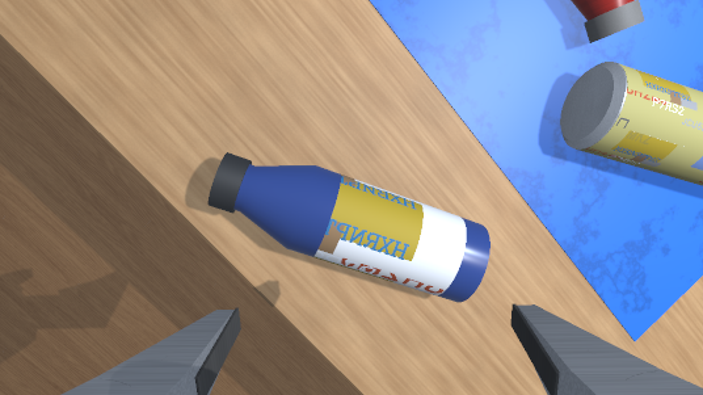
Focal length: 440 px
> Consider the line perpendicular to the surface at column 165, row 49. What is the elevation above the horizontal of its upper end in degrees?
90
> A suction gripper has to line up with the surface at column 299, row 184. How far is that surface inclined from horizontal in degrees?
39
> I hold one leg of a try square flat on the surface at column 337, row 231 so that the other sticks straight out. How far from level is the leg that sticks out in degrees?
80
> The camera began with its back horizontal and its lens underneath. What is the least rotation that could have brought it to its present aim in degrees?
9
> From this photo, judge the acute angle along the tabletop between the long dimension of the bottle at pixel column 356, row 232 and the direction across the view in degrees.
20
